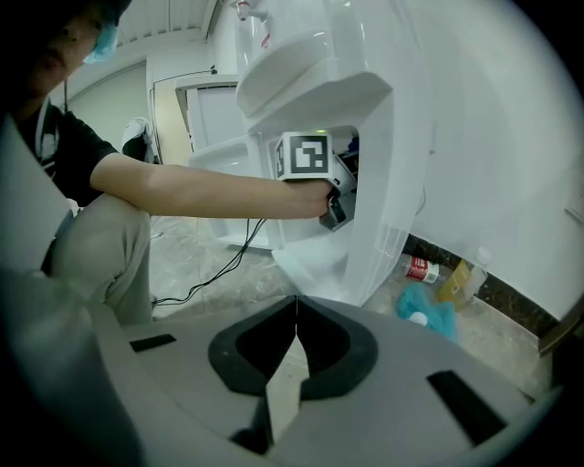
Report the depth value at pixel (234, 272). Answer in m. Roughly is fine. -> From where the picture was taken, pixel (234, 272) is about 0.46m away.
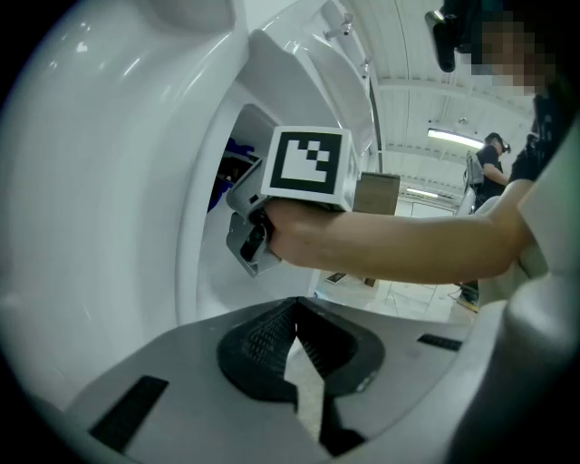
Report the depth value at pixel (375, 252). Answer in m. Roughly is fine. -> From where the picture was taken, pixel (375, 252) is about 0.09m away.
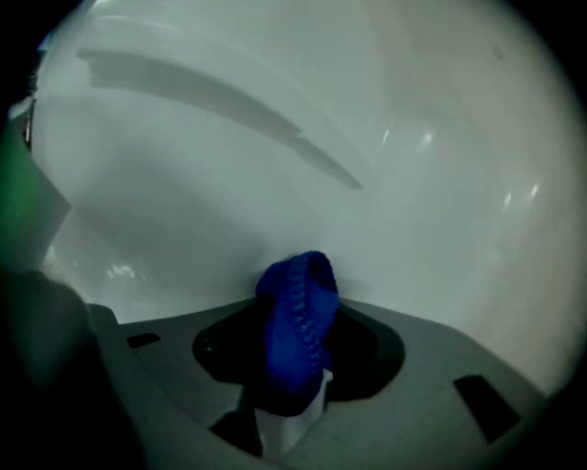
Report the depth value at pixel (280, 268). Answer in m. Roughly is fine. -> From where the picture was taken, pixel (280, 268) is about 0.10m away.
